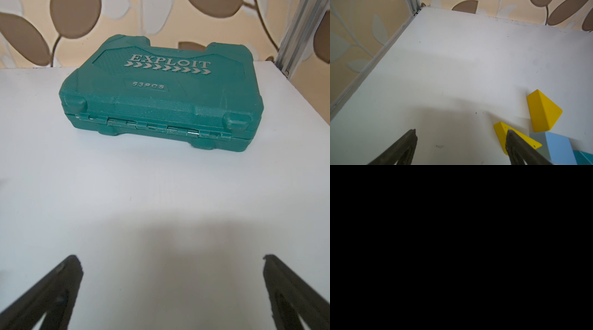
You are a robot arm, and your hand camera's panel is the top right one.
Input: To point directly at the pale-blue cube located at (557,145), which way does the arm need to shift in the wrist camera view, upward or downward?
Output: down
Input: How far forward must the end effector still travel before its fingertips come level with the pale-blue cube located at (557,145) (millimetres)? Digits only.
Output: 5
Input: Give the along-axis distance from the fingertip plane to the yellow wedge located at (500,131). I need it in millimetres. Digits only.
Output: 23
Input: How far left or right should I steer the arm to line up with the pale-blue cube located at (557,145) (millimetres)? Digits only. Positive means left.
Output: -119
